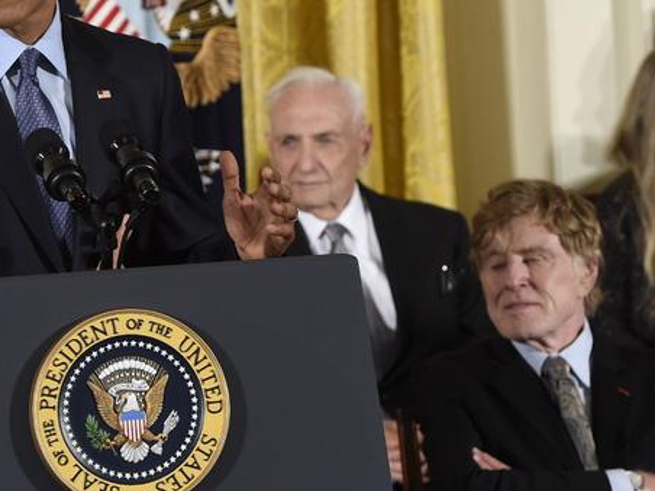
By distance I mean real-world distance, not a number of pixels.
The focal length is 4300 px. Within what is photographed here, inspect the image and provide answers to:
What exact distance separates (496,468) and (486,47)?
453 centimetres

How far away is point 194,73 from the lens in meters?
11.3

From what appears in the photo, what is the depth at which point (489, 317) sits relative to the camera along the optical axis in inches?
375

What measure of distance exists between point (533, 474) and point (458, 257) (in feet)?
8.23

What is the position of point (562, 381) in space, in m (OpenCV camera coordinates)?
(0.46, 0.27, 8.48)

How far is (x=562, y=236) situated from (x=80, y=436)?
3.86 m

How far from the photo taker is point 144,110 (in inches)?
237

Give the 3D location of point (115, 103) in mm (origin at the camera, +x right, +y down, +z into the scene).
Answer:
(-294, -197, 5952)

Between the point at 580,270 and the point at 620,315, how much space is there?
6.65 feet

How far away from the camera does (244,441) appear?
15.6 feet

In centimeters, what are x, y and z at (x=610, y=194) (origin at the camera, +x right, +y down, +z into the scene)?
(72, -13, 1089)

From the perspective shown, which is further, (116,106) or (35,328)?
(116,106)

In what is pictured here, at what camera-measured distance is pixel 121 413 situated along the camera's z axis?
4.69 m

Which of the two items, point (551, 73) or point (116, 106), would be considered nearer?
point (116, 106)

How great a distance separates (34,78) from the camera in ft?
19.6

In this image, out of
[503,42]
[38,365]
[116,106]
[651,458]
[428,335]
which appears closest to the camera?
[38,365]

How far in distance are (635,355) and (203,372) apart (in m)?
3.86

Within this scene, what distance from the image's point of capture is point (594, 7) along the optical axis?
1215 centimetres

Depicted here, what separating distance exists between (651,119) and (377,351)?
1210 mm

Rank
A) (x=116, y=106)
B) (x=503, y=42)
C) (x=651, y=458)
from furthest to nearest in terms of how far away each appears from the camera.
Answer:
(x=503, y=42), (x=651, y=458), (x=116, y=106)

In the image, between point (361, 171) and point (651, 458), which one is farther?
point (361, 171)

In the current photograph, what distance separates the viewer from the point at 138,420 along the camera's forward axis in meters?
4.69

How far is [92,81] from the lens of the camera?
597cm
